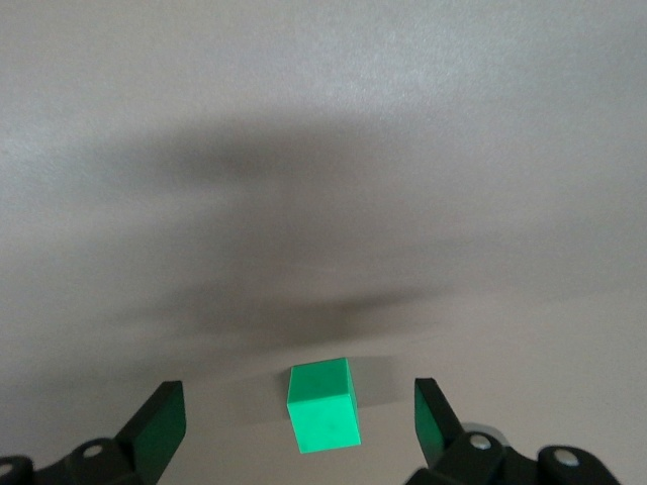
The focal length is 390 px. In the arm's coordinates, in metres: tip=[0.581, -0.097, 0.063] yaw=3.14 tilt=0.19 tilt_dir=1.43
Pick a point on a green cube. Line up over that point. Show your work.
Green cube: pixel (321, 403)
Spot straight below the gripper: (309, 309)
Gap right in the image ≈ 0.007 m
Gap up in the image ≈ -0.040 m
Image right, in the arm's axes = (cos(yaw), sin(yaw)) = (cos(3.14), sin(3.14)) = (-1.000, 0.002)
Image up, in the arm's axes = (-sin(yaw), cos(yaw)) = (-0.002, -1.000)
Move = gap right × image right + gap up × image up = 0.007 × (-1.000, 0.002) + (-0.040) × (-0.002, -1.000) = (-0.007, 0.040) m
New position = tip + move = (0.581, -0.097) + (-0.007, 0.040) = (0.574, -0.057) m
Length of the move = √((-0.007)² + 0.040²) = 0.041 m
Already lined up (within 0.02 m)? 0.041 ≥ 0.02, so no
